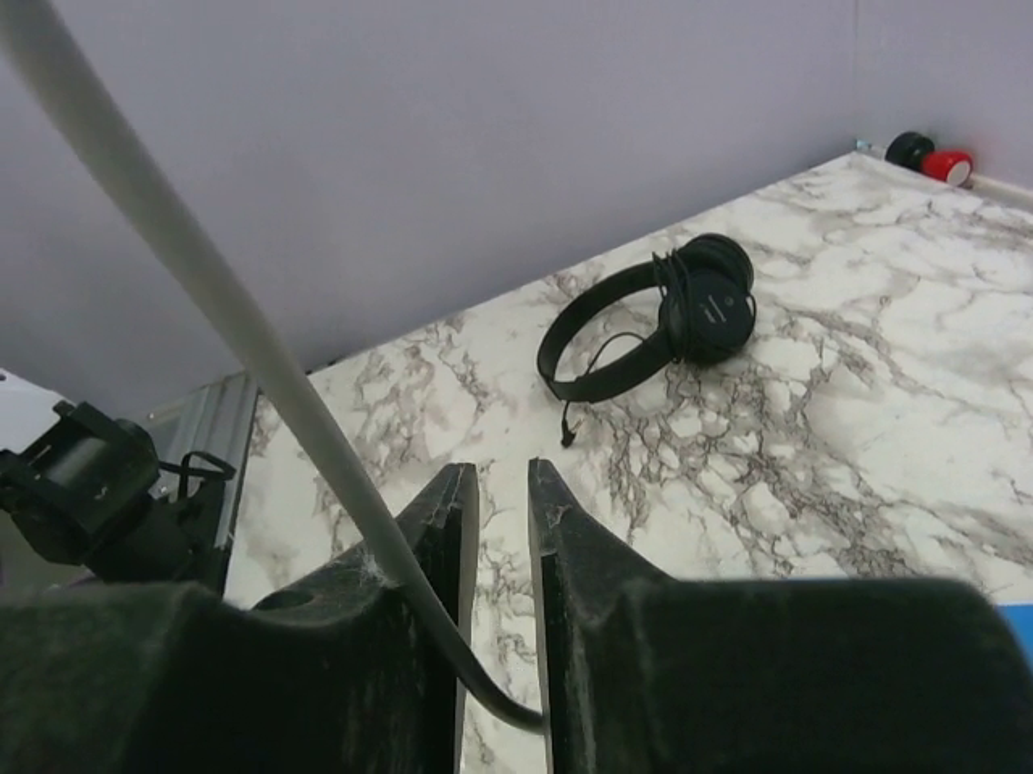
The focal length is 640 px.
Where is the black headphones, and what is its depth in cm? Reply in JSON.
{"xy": [704, 278], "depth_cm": 47.9}
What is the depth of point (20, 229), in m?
0.603
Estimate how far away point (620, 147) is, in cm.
68.6
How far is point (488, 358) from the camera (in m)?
0.598
